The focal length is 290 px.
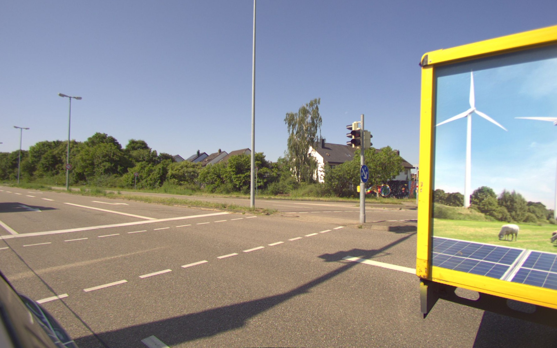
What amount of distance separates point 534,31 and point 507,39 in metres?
0.12

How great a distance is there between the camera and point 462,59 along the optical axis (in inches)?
71.7

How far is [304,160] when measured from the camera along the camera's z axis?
39.8 meters

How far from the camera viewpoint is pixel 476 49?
1716 millimetres

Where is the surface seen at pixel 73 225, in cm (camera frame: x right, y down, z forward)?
(-627, 159, 904)

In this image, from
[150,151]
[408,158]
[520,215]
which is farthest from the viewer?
[150,151]

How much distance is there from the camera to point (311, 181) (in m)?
40.1

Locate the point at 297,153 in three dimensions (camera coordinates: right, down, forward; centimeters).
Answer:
(309, -256, 3896)

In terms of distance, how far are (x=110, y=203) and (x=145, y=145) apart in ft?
222

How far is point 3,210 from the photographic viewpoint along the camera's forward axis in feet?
45.5

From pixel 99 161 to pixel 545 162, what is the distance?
225 feet

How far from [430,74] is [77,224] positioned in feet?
35.1

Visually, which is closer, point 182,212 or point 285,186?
point 182,212

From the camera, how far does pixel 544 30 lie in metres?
1.52

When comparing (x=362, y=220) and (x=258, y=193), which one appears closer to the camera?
(x=362, y=220)

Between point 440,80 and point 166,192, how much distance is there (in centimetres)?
3625

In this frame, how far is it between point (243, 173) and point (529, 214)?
108 feet

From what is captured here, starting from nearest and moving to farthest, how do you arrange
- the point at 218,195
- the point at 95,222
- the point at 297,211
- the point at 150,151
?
the point at 95,222
the point at 297,211
the point at 218,195
the point at 150,151

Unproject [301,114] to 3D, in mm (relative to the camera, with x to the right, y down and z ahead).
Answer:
(3717, -7589, 38900)

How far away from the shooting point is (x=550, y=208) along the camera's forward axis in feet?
5.08

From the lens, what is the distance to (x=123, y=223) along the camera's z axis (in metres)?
9.55

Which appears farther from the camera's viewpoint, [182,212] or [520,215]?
[182,212]

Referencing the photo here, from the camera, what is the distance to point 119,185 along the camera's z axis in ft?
170
